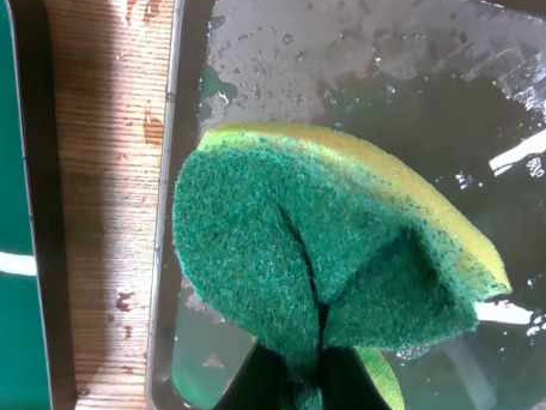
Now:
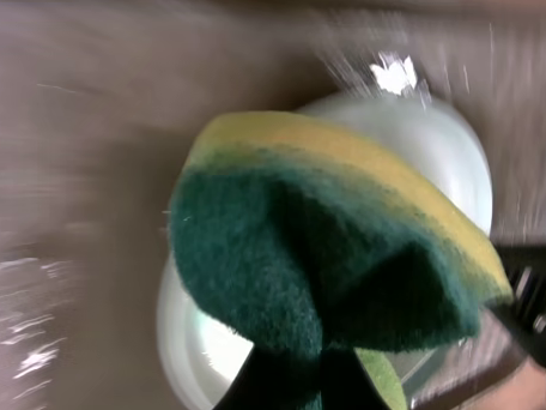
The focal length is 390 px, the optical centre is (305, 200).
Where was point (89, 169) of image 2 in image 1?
[360, 135]
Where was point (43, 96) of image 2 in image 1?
[355, 84]
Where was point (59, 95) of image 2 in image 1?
[364, 85]
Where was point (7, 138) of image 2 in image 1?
[328, 103]
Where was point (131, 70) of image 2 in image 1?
[408, 80]
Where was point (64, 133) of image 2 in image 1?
[356, 109]
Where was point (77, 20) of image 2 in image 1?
[391, 45]
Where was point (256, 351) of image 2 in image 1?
on the gripper
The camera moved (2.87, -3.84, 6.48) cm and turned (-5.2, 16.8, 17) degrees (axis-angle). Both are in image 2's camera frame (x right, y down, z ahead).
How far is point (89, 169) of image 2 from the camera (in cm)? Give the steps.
Match in image 1: (360, 135)
Lens distortion: small
Corrected for the turn = (360, 135) rotated by (5.2, -16.8, -17) degrees = (219, 101)
Parallax in x = 219 − 89 = 130 px
Pixels from centre = 219 − 305 = -86 px
Depth = (focal length × move right − pixels from centre × move ahead) ÷ parallax = (390 × 2.87 − (-86) × 6.48) ÷ 130 = (1119.3 − (-557.28)) ÷ 130 = 1676.58 ÷ 130 = 12.9 cm
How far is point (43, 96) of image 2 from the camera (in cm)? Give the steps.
Match in image 1: (355, 84)
Lens distortion: small
Corrected for the turn = (355, 84) rotated by (5.2, -16.8, -17) degrees = (197, 49)
Parallax in x = 197 − 43 = 154 px
Pixels from centre = 197 − 305 = -108 px
Depth = (focal length × move right − pixels from centre × move ahead) ÷ parallax = (390 × 2.87 − (-108) × 6.48) ÷ 154 = (1119.3 − (-699.84)) ÷ 154 = 1819.14 ÷ 154 = 11.8 cm
